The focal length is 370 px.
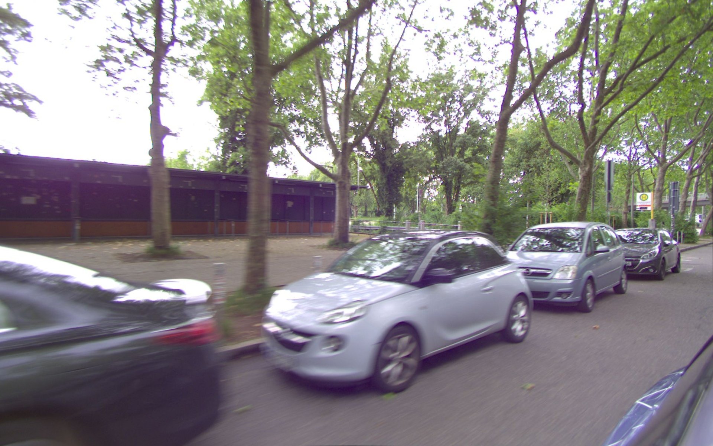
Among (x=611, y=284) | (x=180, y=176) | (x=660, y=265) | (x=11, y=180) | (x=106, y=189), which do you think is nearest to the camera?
(x=611, y=284)

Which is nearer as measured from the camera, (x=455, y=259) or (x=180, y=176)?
(x=455, y=259)

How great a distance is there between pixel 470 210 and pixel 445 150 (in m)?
28.4

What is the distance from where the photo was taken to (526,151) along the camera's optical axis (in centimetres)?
5201

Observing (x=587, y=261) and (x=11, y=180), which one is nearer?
(x=587, y=261)

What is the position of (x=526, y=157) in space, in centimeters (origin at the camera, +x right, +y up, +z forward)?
(2356, 800, 4987)

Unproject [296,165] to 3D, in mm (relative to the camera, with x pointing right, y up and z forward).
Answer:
(-4707, 4346, 31355)

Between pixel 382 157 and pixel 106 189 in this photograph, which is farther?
pixel 382 157

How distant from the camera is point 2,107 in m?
17.6

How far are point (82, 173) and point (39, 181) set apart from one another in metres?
2.09

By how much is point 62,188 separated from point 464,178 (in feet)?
101

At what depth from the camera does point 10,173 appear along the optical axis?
14.3m

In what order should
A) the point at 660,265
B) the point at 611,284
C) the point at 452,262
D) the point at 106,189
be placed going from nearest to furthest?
1. the point at 452,262
2. the point at 611,284
3. the point at 660,265
4. the point at 106,189

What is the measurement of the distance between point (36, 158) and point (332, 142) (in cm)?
1149

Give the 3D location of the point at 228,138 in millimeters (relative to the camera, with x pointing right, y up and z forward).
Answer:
(-9573, 5990, 28724)

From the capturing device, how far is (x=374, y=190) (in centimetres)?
3933

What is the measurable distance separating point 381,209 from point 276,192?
1885 centimetres

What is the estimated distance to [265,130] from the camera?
19.2 ft

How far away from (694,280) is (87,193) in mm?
22798

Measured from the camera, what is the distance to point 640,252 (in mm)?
10389

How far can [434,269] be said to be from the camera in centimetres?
570

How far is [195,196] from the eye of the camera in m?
20.1

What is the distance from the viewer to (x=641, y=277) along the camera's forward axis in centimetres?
1073
